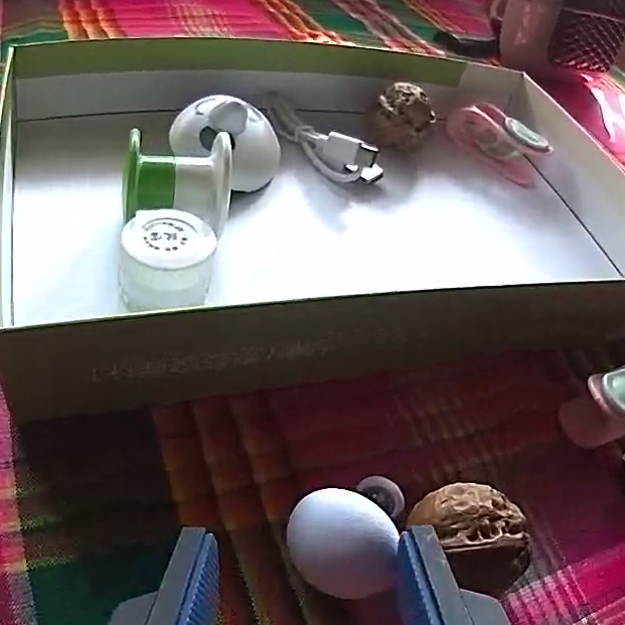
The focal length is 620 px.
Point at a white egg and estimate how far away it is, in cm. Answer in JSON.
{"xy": [341, 535], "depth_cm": 12.2}
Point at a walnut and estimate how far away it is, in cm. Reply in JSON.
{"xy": [481, 530], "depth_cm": 13.0}
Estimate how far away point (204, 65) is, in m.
0.22
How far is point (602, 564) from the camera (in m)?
0.16
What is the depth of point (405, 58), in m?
0.25
